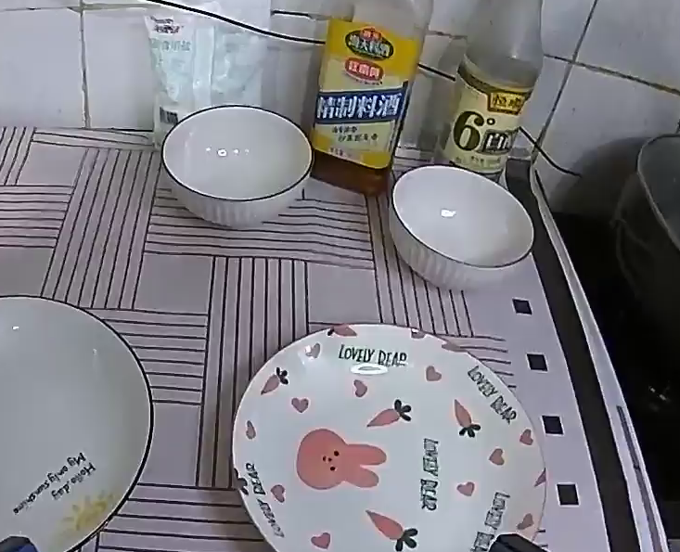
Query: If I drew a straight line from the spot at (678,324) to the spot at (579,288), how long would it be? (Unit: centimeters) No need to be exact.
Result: 9 cm.
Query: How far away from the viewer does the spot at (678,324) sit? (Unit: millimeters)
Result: 523 mm.
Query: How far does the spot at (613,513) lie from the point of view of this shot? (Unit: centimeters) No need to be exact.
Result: 42 cm.
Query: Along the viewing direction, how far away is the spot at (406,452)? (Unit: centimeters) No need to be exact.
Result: 42 cm.
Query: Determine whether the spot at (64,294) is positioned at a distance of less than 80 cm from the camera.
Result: Yes.
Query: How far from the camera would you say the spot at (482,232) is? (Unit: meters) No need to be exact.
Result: 0.56 m.
